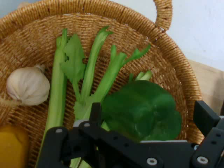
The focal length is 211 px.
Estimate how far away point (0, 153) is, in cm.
20.4
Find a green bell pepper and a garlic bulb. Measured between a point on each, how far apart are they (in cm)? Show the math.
Green bell pepper: pixel (143, 110), depth ≈ 21.3 cm
Garlic bulb: pixel (28, 86), depth ≈ 22.6 cm
Difference in the image plane ≈ 12.3 cm
Depth difference = 22.6 − 21.3 = 1.3 cm
Total distance = √(difference in the image plane² + depth difference²) = √(12.3² + 1.3²) = 12.4 cm
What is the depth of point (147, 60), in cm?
27.5
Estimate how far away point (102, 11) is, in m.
0.255
